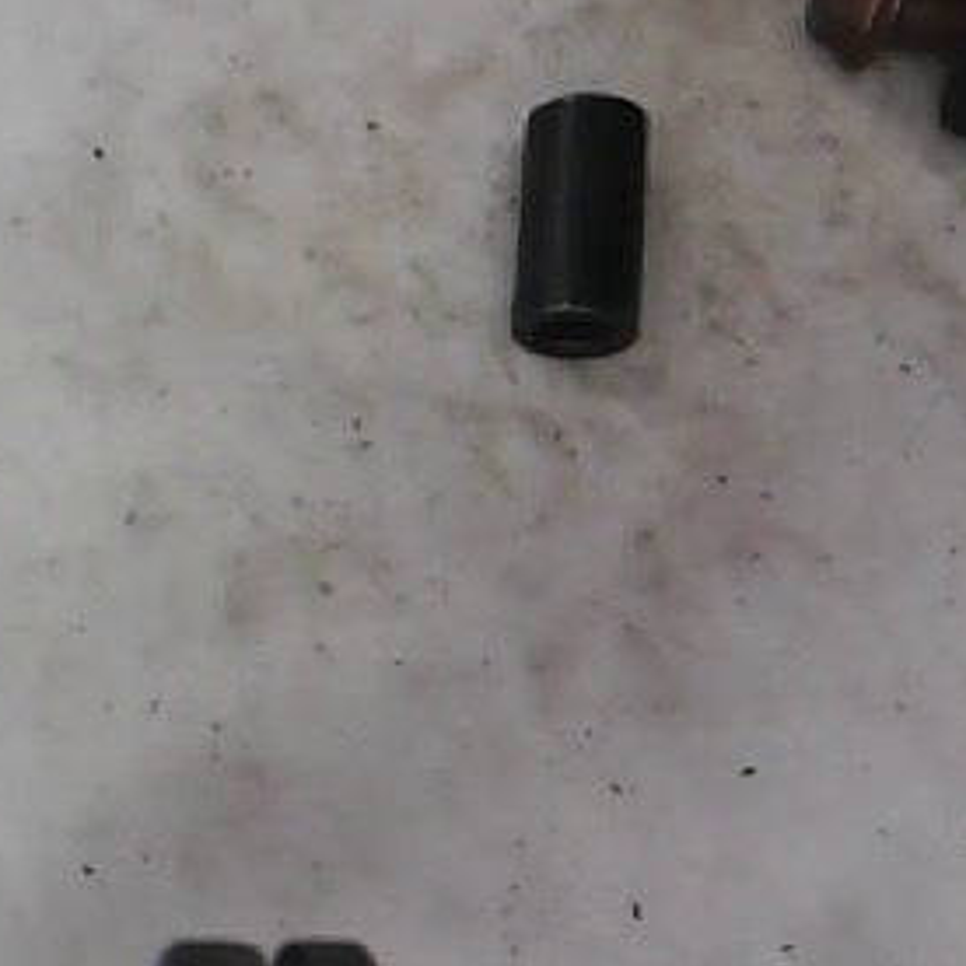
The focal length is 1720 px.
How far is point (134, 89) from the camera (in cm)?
26.2
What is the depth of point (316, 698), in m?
0.242
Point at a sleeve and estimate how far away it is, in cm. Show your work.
Position in the image: (586, 229)
Endpoints: (574, 359), (586, 93)
Size in pixels = sqrt((586 - 574)^2 + (359 - 93)^2) = 266 px
True size ≈ 3.7 cm
Depth = focal length * true size / size in pixels = 1720 * 3.7 / 266 = 23.9 cm
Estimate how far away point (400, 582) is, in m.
0.246
